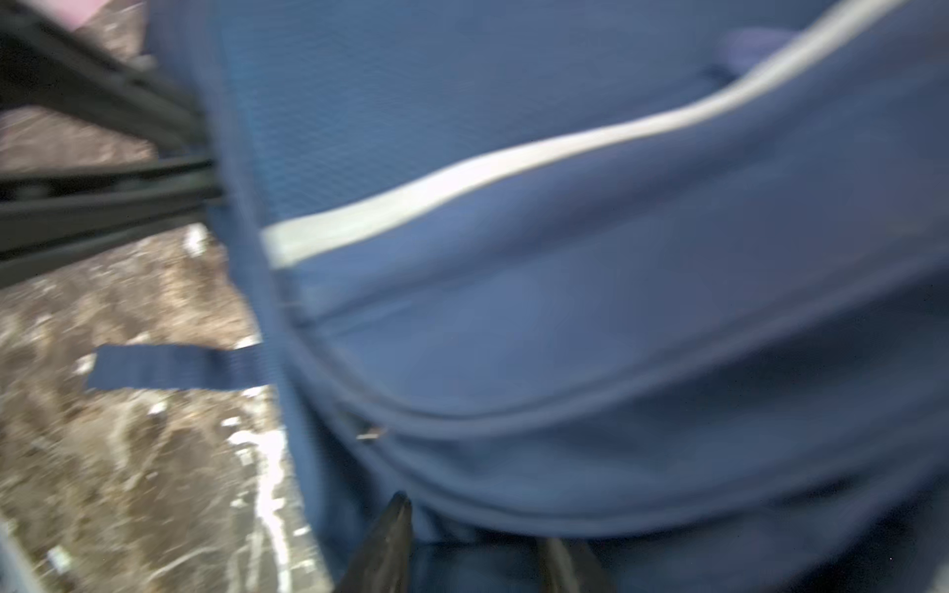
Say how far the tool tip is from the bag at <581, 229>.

0.072 m

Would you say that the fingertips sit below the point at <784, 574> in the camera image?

no

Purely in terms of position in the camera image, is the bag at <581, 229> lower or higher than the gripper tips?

higher

